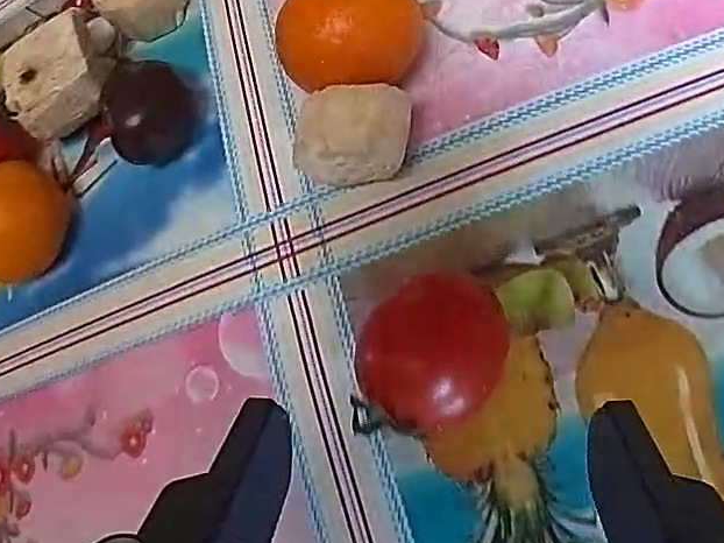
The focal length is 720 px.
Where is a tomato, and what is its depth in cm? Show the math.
Pixel: (432, 346)
Opposite edges: (371, 402), (497, 301)
Size in the image = sqrt((497 - 371)**2 + (402 - 301)**2) = 161 px
Real size ~ 3.2 cm
Depth = focal length * real size / size in the image = 720 * 3.2 / 161 = 14.3 cm
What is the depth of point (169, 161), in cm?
19.5
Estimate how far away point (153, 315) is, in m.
0.181
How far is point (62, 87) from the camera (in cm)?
18.0
